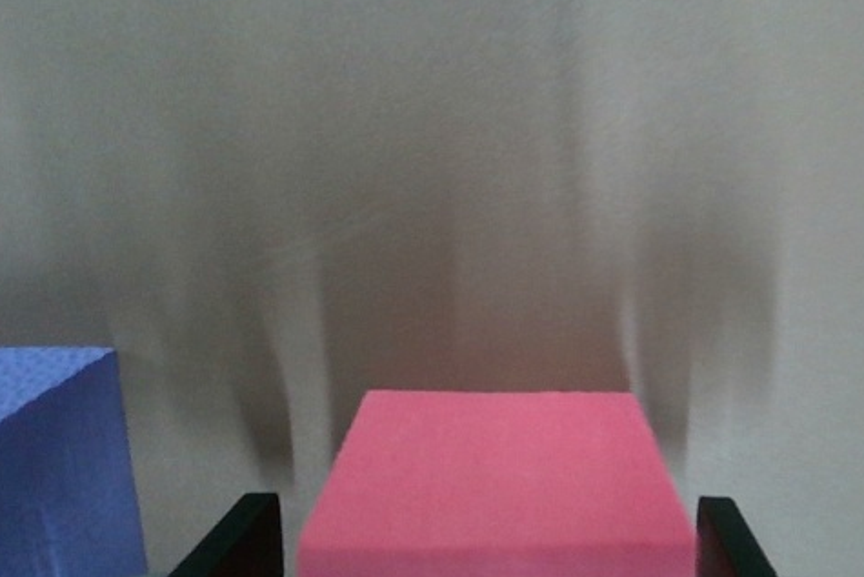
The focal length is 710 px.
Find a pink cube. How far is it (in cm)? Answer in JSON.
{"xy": [497, 539], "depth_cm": 10.9}
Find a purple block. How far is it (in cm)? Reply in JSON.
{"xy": [40, 488], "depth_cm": 12.7}
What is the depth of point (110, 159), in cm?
14.6
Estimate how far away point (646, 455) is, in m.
0.134
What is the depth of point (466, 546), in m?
0.107
